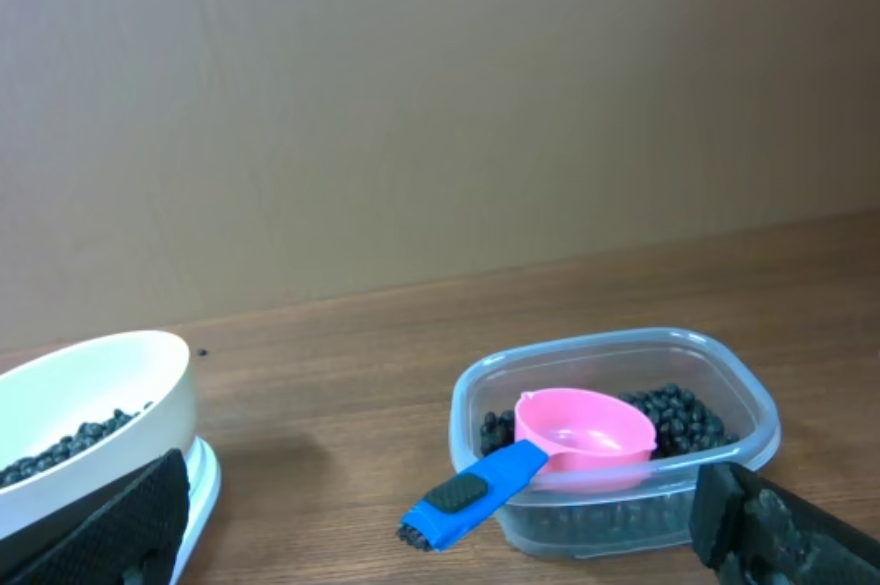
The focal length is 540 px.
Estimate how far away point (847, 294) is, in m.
0.457
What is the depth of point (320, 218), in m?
0.601
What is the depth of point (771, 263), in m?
0.527
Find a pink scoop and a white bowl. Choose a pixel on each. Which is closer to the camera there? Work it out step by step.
Pink scoop: pixel (593, 432), depth ≈ 30.3 cm
White bowl: pixel (121, 370), depth ≈ 40.1 cm
Comparison: 30.3 < 40.1
Closer: pink scoop
